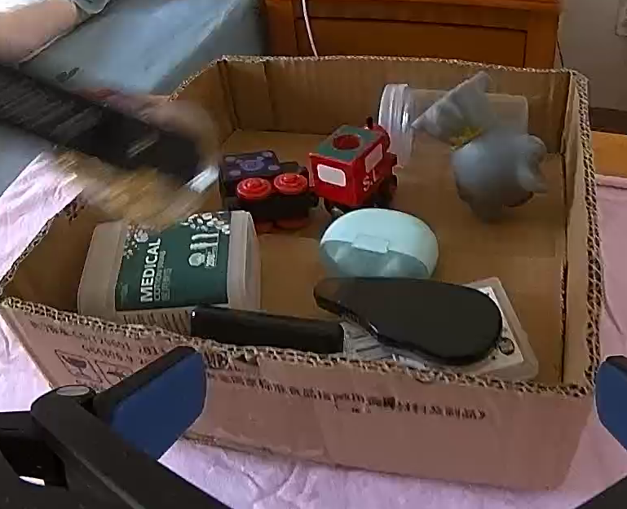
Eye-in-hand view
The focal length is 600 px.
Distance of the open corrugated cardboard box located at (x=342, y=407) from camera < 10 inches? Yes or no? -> Yes.
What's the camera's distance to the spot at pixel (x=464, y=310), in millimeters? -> 255
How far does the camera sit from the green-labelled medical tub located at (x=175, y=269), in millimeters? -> 272
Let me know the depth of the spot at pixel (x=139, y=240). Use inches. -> 11.3
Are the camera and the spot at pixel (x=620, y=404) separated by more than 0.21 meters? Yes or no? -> No.
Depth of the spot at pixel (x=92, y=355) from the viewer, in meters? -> 0.242
